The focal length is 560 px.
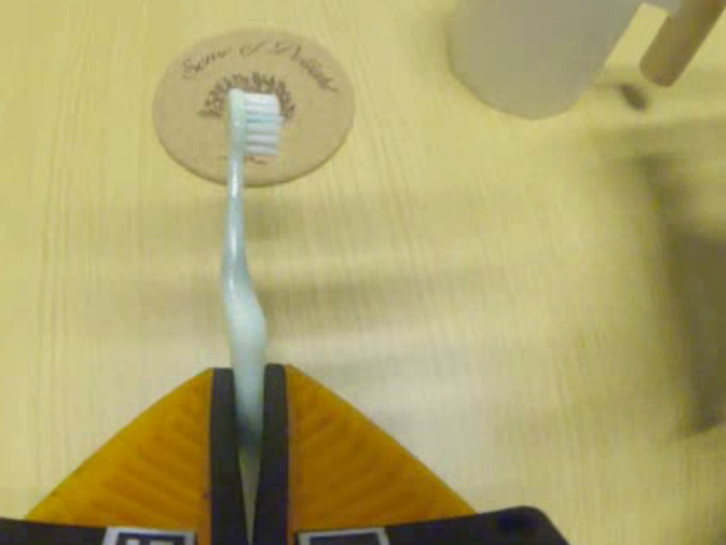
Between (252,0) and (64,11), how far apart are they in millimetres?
111

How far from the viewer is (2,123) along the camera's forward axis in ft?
0.695

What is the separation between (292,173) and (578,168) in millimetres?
139

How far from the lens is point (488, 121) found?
0.251 metres

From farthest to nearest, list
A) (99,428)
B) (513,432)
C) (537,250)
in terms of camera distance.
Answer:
(537,250)
(513,432)
(99,428)

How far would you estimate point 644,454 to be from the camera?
20.7 centimetres

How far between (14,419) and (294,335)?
116 millimetres

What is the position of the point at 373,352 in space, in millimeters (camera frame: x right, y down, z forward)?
(5, 35, 207)

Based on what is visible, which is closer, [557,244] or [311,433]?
[311,433]

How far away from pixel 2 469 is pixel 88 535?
0.469ft

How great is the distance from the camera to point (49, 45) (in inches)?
9.04

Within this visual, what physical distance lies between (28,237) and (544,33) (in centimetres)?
24.0

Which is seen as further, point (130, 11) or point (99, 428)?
point (130, 11)

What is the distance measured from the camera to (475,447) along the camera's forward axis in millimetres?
200

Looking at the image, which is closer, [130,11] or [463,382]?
[463,382]

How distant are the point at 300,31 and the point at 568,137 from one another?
152 mm

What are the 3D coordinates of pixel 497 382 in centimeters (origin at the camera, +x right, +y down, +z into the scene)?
(5.4, 5.1, 21.0)

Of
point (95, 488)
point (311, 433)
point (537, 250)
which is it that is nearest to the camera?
point (95, 488)

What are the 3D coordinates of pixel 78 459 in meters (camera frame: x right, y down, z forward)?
(-0.099, 0.087, 0.176)

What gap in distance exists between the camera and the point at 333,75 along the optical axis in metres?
0.243

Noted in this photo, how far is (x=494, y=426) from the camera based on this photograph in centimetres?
20.4

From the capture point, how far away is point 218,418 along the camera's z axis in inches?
4.82

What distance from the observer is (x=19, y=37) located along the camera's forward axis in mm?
229
